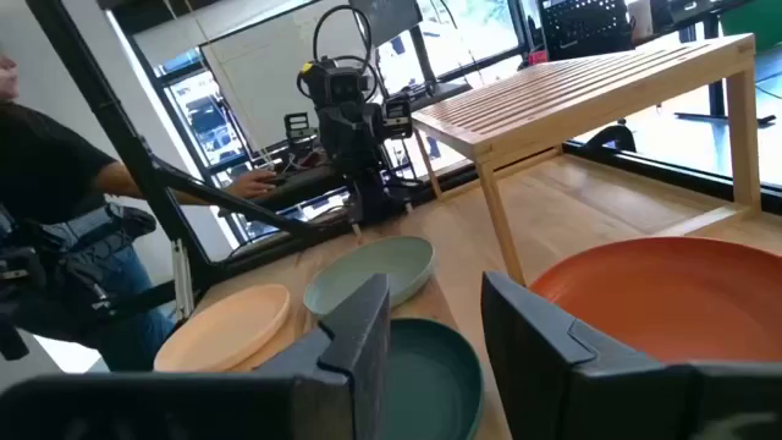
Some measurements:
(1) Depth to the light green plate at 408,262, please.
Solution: 56 cm
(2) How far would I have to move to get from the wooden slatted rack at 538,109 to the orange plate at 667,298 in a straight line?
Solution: 19 cm
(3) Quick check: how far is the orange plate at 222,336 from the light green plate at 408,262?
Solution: 28 cm
